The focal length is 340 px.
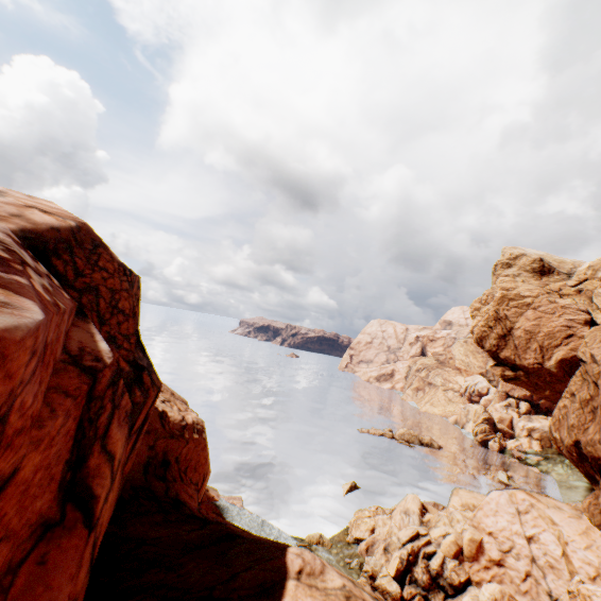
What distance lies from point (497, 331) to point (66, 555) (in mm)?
63320

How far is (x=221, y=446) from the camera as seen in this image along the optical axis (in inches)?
2128

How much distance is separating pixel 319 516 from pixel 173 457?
31.5 m

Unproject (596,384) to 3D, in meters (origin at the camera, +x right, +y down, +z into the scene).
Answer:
(20.39, 5.76, 24.28)

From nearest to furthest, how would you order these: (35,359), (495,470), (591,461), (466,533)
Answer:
(35,359)
(591,461)
(466,533)
(495,470)

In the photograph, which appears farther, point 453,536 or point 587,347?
point 453,536

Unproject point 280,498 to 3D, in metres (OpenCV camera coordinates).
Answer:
(-2.47, 23.96, 42.49)

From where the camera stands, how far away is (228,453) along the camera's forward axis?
52.0 m

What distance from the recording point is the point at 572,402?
26.5 meters

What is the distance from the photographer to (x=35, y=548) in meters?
5.14

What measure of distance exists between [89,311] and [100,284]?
104 cm

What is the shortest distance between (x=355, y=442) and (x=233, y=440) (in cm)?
2440

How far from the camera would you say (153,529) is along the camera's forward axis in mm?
10186

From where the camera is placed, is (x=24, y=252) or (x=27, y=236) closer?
(x=24, y=252)

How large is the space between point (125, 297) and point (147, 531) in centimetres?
670

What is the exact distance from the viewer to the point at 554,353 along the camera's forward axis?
4870 cm

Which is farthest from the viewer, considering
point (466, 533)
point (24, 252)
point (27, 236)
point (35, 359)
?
point (466, 533)

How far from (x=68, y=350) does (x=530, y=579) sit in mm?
35849

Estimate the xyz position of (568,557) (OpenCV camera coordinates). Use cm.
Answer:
(1879, 1802, 2526)

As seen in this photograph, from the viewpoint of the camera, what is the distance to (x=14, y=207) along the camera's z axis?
8092 mm

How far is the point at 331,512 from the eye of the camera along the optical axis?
41687 millimetres

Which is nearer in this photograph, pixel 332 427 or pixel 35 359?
pixel 35 359

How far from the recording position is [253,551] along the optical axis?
9.22 m
